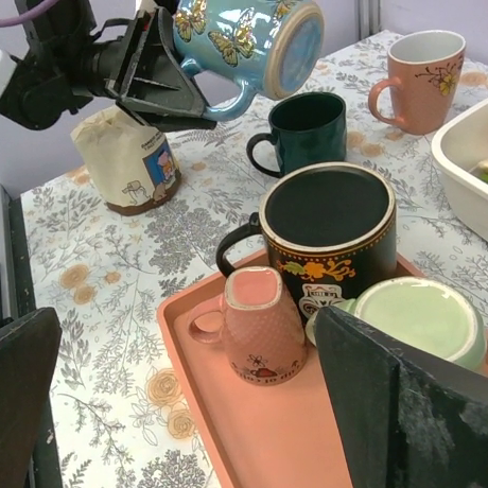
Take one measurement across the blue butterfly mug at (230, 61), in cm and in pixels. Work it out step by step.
True size ≈ 12.4 cm
Edges: (183, 61), (316, 61)
Size in pixels = 316 − 183 = 133 px
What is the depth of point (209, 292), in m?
0.46
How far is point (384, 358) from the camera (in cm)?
9.8
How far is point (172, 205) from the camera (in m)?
0.62
